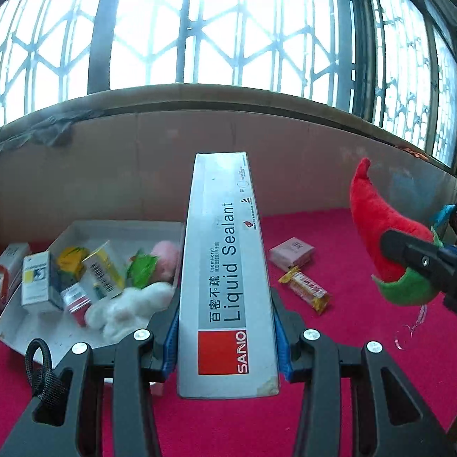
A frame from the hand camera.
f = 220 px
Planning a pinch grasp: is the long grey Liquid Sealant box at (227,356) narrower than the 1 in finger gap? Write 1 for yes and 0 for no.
0
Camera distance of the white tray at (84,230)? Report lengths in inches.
15.0
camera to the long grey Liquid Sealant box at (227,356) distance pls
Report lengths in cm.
8.1
